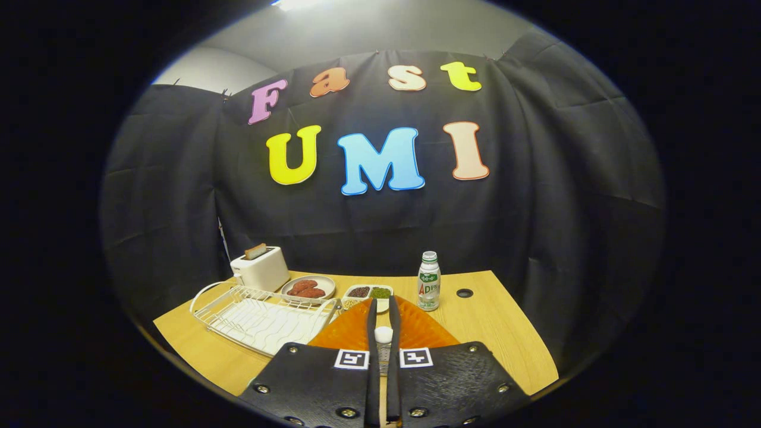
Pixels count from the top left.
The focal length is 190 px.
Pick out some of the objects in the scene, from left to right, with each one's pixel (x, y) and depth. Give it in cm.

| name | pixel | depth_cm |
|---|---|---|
| white dish rack | [261, 321] | 39.9 |
| white toaster | [269, 271] | 57.9 |
| yellow letter U | [279, 170] | 78.9 |
| reddish brown food | [299, 286] | 61.4 |
| white plate | [326, 284] | 65.7 |
| blue letter M | [397, 151] | 74.9 |
| white green bottle | [428, 281] | 46.1 |
| pink letter I | [469, 166] | 73.1 |

